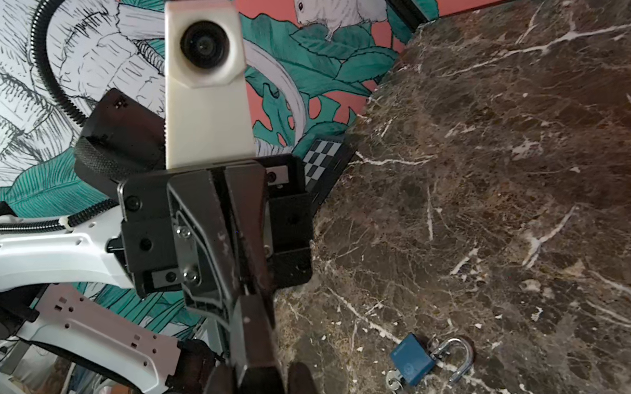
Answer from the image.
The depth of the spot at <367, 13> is thirty-two inches.
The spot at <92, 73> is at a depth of twenty-four inches.
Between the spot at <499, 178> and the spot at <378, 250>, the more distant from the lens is the spot at <378, 250>.
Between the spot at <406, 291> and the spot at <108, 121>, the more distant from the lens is the spot at <406, 291>.
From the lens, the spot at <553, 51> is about twenty inches away.
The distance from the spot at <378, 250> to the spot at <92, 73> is twenty-four inches.
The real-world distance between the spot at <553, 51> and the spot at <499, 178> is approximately seven inches.
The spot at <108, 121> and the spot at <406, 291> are fifteen inches apart.
